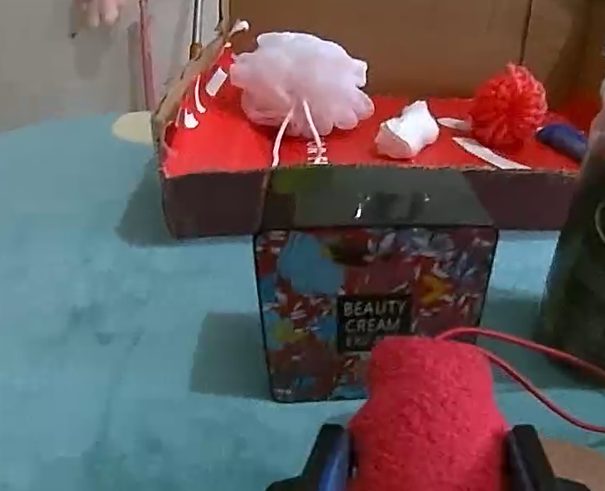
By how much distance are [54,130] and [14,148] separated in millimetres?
45

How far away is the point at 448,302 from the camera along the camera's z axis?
0.144 m

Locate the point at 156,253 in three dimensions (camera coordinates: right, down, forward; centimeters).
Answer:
(-7.4, 0.2, 24.9)

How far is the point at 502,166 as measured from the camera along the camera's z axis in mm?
326

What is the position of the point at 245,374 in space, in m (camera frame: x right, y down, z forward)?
(-0.021, 0.045, 0.177)

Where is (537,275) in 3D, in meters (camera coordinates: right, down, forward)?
(0.112, 0.013, 0.224)

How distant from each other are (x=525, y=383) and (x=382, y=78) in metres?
0.365

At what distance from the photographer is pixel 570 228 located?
159mm

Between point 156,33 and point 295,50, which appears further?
point 156,33

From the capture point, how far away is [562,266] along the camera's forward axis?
0.165m

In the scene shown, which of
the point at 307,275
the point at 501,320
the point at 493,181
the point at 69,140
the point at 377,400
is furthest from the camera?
the point at 69,140

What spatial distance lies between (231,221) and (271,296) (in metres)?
0.115

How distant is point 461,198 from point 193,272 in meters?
0.134

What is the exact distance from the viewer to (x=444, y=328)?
15.0cm

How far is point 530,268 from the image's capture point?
229 mm

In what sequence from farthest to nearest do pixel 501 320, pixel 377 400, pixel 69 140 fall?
1. pixel 69 140
2. pixel 501 320
3. pixel 377 400

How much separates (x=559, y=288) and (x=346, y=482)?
0.374 feet

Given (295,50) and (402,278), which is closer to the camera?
(402,278)

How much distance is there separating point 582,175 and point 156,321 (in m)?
0.173

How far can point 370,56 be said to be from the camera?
45.2 centimetres

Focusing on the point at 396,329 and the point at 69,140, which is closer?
the point at 396,329

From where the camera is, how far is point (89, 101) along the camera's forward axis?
1416 mm

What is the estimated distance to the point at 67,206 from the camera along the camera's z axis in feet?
0.997
